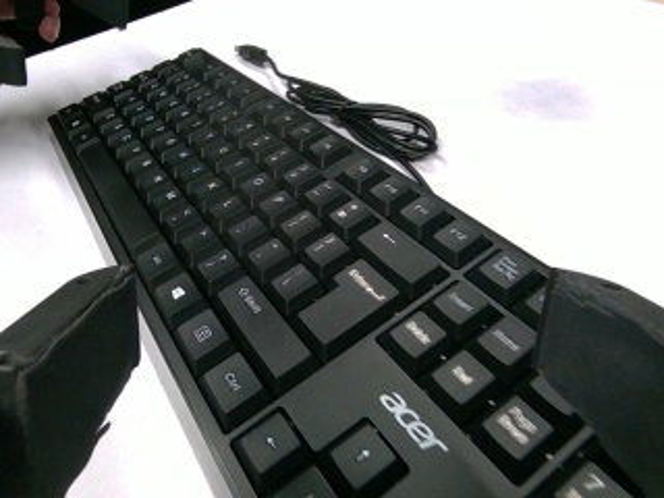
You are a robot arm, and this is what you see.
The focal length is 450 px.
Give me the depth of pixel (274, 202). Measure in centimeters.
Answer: 20.2 centimeters
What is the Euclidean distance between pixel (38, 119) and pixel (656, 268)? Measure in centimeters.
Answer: 39.8 centimeters
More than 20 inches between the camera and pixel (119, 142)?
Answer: no
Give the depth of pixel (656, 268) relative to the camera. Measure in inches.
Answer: 7.0 inches
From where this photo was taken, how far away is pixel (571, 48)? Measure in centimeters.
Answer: 31.2 centimeters
